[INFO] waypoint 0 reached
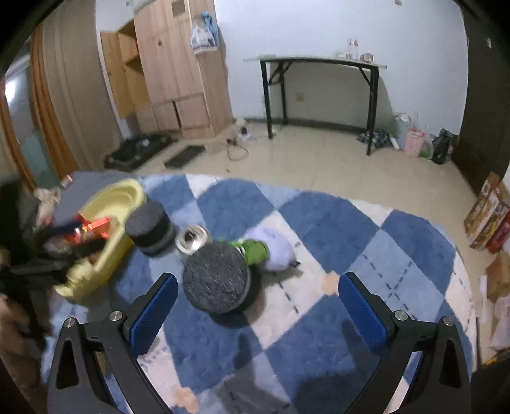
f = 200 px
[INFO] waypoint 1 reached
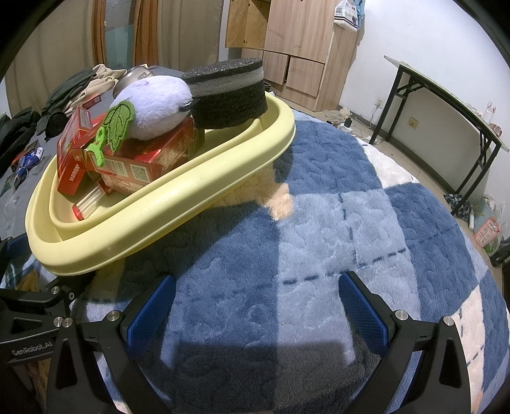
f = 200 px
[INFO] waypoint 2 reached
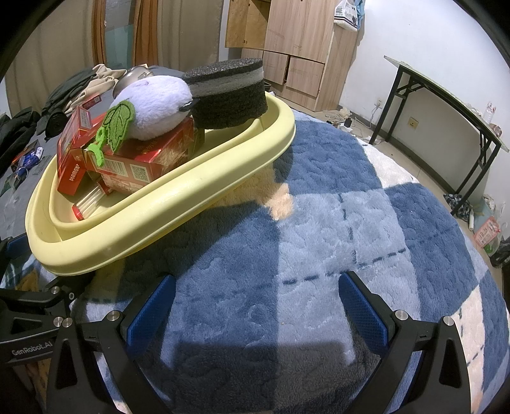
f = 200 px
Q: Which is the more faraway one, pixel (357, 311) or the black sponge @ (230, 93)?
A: The black sponge @ (230, 93)
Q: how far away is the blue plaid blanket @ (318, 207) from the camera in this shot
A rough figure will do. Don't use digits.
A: Sixteen centimetres
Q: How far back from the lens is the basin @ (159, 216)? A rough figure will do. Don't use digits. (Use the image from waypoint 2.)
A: Eleven centimetres
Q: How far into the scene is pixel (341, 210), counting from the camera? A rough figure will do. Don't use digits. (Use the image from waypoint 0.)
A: Thirty-three centimetres
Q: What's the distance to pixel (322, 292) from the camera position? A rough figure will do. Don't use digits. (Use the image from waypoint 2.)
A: Twelve centimetres
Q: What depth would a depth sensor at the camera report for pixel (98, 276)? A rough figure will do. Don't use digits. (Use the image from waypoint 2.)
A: Eleven centimetres
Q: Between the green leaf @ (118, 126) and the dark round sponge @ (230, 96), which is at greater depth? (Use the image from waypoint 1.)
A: The dark round sponge
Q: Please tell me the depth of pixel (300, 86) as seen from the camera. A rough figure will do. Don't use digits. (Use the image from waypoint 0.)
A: One hundred sixty-nine centimetres
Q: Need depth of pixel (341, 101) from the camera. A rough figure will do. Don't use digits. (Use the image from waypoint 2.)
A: One hundred seventy centimetres
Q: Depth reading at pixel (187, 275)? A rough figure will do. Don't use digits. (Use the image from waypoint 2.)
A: Twelve centimetres
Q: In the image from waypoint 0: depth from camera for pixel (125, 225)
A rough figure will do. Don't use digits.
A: Twenty-nine centimetres
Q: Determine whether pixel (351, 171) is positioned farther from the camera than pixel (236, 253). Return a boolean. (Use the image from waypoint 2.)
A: True
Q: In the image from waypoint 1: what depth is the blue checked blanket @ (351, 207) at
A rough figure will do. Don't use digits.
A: Sixteen centimetres
